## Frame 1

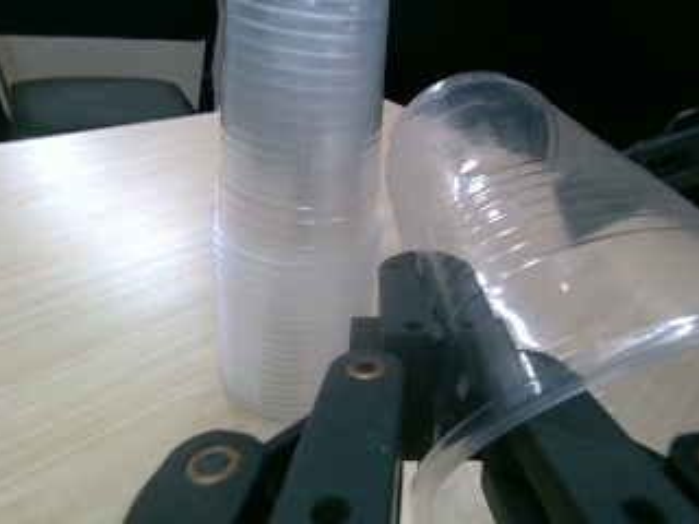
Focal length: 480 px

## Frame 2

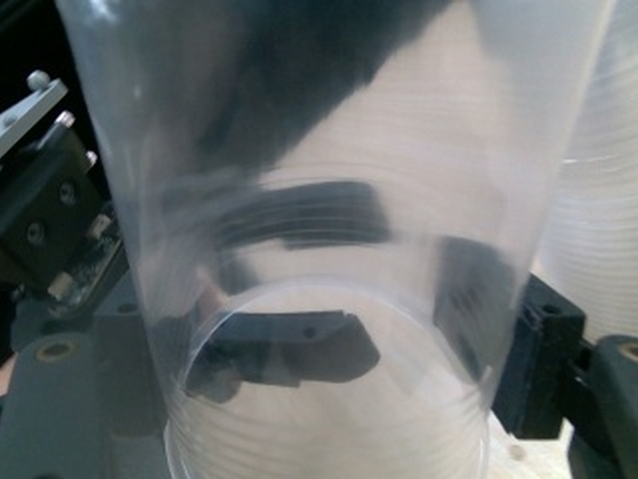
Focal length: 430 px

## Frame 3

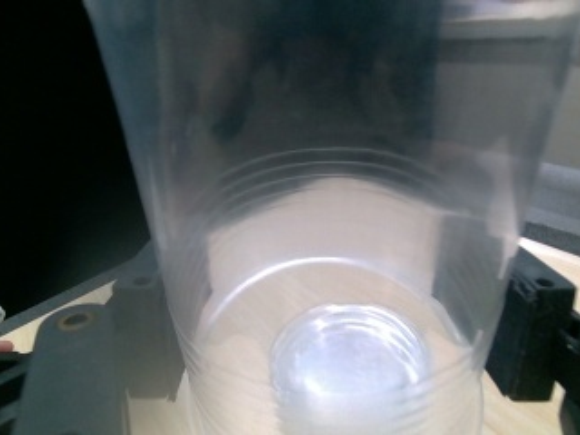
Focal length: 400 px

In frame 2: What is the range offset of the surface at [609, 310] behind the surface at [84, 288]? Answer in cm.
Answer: approximately 2.4 cm
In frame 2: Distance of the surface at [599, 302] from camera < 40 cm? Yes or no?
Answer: yes
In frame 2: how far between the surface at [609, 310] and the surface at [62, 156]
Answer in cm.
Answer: approximately 22.1 cm
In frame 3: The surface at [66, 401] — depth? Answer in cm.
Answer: approximately 5.1 cm
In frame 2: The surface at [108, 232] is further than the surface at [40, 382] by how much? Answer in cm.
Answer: approximately 11.7 cm
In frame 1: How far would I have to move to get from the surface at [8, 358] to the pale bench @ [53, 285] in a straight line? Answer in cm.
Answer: approximately 5.8 cm
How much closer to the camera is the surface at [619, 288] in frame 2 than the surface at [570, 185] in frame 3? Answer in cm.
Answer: 133.6 cm
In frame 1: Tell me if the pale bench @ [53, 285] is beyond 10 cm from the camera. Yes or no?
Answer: yes
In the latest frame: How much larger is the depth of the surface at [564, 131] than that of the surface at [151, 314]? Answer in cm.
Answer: approximately 133.8 cm
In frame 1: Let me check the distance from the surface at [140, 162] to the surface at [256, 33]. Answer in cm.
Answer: approximately 32.2 cm
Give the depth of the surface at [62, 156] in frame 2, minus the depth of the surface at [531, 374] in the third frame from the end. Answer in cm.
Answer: 9.1 cm
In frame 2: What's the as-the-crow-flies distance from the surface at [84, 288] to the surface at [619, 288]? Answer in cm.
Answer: approximately 19.8 cm
